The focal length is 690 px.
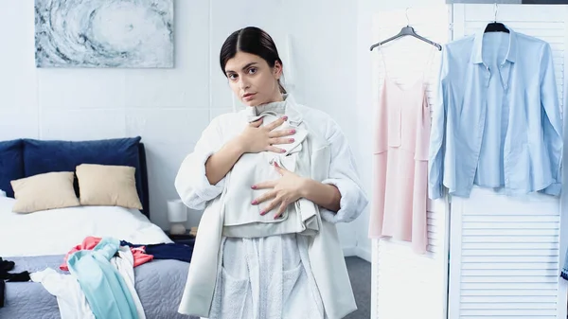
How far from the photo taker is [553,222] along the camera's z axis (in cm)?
335

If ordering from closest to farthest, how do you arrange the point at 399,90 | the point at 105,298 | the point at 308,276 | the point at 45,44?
the point at 308,276 → the point at 105,298 → the point at 399,90 → the point at 45,44

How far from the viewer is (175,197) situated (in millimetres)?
5008

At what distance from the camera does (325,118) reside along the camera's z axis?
1.67m

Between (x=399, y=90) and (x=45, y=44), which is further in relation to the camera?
(x=45, y=44)

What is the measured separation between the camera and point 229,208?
1542mm

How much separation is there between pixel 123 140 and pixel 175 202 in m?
0.55

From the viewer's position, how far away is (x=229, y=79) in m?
1.63

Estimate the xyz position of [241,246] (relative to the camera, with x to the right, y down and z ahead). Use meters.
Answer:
(-0.10, 0.20, 1.57)

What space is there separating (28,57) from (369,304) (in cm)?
279

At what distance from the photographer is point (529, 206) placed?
334 cm

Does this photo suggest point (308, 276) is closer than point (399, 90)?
Yes

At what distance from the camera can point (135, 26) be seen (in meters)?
4.82

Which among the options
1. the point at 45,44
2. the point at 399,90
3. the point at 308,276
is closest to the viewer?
the point at 308,276

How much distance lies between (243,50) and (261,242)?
0.44 metres

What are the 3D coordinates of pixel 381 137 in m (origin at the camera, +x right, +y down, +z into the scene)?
(0.51, -0.11, 3.64)

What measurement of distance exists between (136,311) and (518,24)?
2226mm

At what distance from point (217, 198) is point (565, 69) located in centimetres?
234

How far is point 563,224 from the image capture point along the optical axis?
3.33m

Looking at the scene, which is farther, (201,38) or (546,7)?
(201,38)

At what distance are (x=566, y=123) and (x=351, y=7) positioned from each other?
2.47 meters

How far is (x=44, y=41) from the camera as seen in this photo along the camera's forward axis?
4676mm

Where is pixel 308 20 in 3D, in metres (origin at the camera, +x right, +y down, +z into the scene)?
(0.18, -1.06, 5.27)
